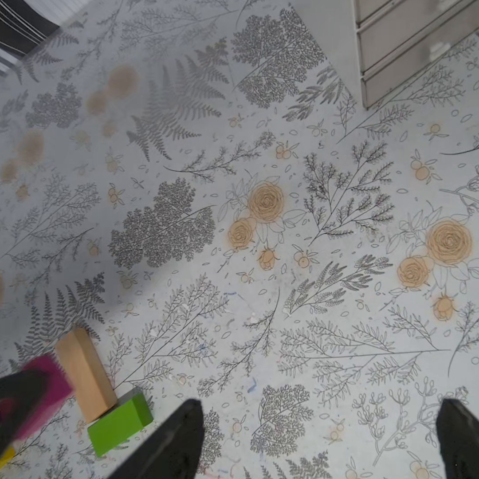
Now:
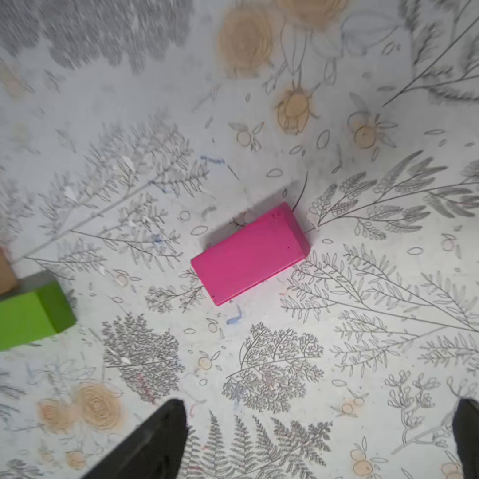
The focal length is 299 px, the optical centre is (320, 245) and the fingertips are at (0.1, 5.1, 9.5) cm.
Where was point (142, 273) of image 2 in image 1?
[194, 372]
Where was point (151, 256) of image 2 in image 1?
[199, 359]
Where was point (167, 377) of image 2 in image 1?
[213, 447]
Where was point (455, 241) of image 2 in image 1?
[363, 302]
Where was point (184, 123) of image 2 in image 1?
[214, 279]
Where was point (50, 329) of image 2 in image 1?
[139, 424]
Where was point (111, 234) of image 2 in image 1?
[176, 351]
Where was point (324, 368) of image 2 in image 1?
[313, 407]
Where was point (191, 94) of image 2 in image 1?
[217, 264]
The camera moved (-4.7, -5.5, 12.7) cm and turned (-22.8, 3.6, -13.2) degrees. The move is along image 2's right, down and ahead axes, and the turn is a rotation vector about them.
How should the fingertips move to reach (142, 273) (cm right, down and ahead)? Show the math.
Same point in image 1: (194, 372)
Lens distortion: small, but non-square pixels can throw off triangulation
Depth ≈ 18.7 cm
Right of the camera ≈ -11.1 cm
Down from the camera ≈ 1.6 cm
Offset = (right, down, depth) - fingertips = (-11.1, 1.6, 18.7) - (0.1, 5.1, 9.5) = (-11.2, -3.5, 9.2) cm
Would closing now pinch that exact spot? no
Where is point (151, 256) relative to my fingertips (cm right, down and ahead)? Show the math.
Same point in image 1: (199, 359)
Lens distortion: small, but non-square pixels can throw off triangulation
Depth ≈ 18.4 cm
Right of the camera = (x - centre x) · depth / focal length = (151 - 320) · 18.4 / 299 = -10.4 cm
Down from the camera = (y - centre y) · depth / focal length = (256 - 245) · 18.4 / 299 = 0.7 cm
Offset = (right, down, depth) - fingertips = (-10.4, 0.7, 18.4) - (0.1, 5.1, 9.5) = (-10.5, -4.4, 8.9) cm
Would closing now pinch that exact spot? no
